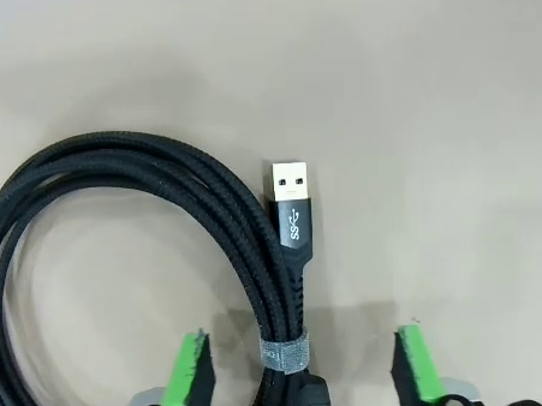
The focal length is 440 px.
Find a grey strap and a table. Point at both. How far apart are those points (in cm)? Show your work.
Grey strap: at (284, 353), depth ~ 14.0 cm
Table: at (522, 89), depth ~ 14.6 cm
Difference across the image ~ 13.1 cm
Depth difference = 14.6 - 14.0 = 0.6 cm
Distance = sqrt(difference across the image**2 + depth difference**2) = sqrt(13.1**2 + 0.6**2) = 13.1 cm
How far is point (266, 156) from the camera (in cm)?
14.6
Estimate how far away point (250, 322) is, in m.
0.157
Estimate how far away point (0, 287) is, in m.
0.145
